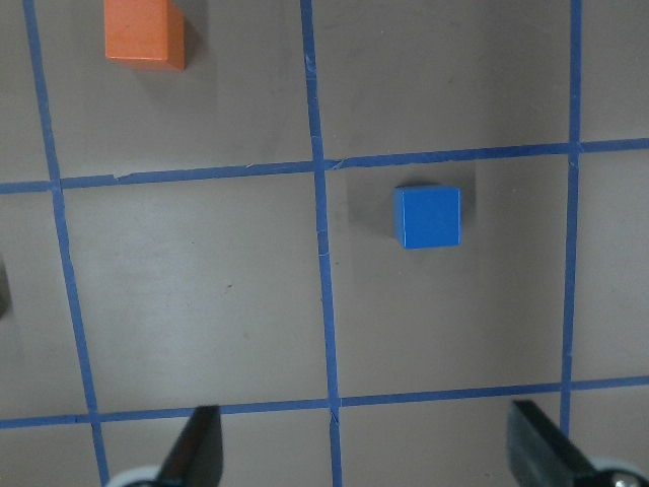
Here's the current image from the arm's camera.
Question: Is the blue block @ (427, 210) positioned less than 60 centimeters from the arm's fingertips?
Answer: yes

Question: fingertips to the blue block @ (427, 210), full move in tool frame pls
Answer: 7.2 centimeters right, 5.9 centimeters up, 24.3 centimeters forward

